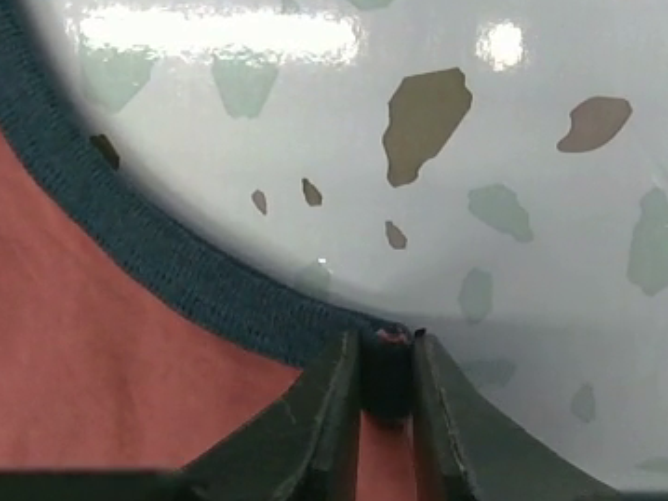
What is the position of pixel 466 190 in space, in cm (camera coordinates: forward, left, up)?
(14.1, -2.6, 1.2)

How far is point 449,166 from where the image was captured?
0.141 meters

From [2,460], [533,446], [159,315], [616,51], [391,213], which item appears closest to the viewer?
[533,446]

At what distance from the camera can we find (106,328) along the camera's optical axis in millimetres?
175

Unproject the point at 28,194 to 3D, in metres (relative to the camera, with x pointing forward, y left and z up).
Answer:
(0.174, 0.070, 0.013)

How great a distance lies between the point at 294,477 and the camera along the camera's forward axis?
0.250 ft

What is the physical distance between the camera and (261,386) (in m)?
0.163

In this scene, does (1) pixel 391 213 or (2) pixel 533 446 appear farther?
(1) pixel 391 213

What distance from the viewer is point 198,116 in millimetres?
156

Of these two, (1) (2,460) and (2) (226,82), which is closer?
(2) (226,82)

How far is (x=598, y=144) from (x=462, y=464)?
7.6cm

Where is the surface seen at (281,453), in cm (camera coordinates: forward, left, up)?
(8.5, 0.6, -2.3)

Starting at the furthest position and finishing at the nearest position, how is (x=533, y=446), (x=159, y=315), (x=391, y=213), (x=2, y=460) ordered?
(x=2, y=460) > (x=159, y=315) > (x=391, y=213) > (x=533, y=446)

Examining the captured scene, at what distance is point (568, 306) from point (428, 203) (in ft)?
0.111

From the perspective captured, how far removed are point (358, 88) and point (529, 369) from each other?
6.6 cm

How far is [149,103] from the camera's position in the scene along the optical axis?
15.9 centimetres

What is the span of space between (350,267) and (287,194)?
0.020 metres

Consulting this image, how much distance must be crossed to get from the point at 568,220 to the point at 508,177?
0.046 feet

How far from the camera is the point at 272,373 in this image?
0.531 ft

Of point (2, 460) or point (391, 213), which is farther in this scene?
point (2, 460)

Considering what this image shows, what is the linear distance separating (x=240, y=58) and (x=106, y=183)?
0.134ft

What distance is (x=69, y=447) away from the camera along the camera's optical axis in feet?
0.605

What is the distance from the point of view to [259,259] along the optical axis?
0.523 feet
